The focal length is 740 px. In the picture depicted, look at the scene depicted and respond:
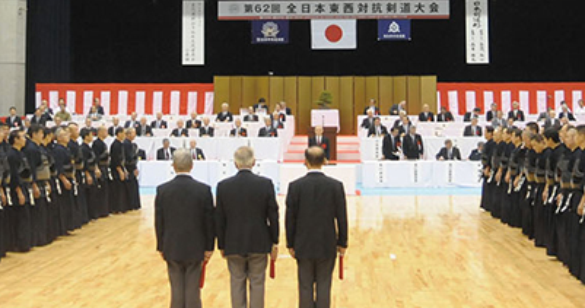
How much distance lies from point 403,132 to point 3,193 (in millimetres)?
12680

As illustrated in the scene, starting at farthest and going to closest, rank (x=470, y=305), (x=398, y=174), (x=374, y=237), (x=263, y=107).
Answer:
(x=263, y=107)
(x=398, y=174)
(x=374, y=237)
(x=470, y=305)

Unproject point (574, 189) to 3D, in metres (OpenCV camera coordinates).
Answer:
(3.18, 0.39, 8.55)

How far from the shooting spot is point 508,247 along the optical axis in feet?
34.4

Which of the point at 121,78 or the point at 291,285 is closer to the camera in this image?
the point at 291,285

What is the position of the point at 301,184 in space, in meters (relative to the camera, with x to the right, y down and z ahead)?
(0.07, 0.24, 5.90)

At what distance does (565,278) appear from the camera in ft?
27.8

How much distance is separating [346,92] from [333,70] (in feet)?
3.76

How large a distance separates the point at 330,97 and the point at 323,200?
754 inches

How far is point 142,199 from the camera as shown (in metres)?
16.6

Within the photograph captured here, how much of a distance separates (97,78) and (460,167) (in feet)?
45.2

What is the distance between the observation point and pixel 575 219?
8557mm

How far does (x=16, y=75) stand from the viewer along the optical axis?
2323 centimetres

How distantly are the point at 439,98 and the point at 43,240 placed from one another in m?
17.7

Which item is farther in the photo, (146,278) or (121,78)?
(121,78)

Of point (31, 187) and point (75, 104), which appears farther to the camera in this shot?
point (75, 104)

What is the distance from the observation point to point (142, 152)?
1843cm

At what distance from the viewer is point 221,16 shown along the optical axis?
25295 millimetres

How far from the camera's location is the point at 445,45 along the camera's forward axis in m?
26.1

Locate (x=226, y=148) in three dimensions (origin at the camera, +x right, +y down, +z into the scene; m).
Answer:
(-1.72, -0.15, 19.29)

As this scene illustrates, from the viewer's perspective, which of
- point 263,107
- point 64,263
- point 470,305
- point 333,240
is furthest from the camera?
point 263,107

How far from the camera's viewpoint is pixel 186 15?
2521 centimetres

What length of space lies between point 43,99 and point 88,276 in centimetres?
1709
